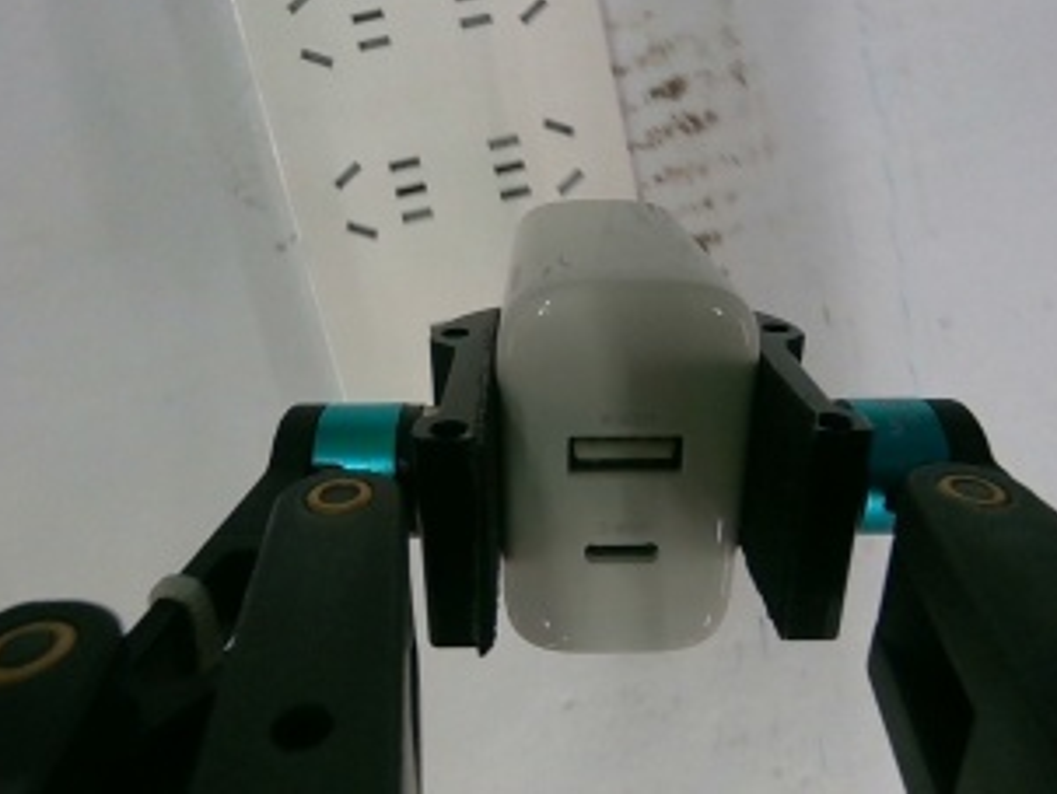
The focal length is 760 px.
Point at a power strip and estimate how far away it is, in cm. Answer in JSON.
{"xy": [428, 57], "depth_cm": 18.4}
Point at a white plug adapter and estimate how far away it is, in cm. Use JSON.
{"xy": [624, 358], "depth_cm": 9.2}
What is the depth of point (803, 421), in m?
0.085
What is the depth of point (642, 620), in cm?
10.4
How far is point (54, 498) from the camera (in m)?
0.226
